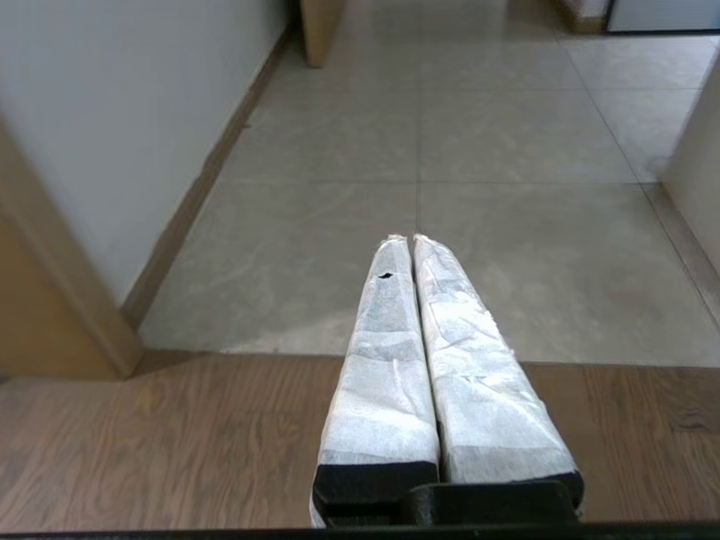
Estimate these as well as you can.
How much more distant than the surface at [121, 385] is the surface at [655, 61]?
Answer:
I'd say 95.7 cm.
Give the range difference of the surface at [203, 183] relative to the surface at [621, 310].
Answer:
Roughly 36.6 cm.
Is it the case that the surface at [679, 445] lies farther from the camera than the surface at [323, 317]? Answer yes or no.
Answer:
no
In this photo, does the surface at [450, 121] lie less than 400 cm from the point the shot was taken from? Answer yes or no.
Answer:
yes
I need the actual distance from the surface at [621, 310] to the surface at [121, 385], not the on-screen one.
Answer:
The distance is about 102.0 cm.
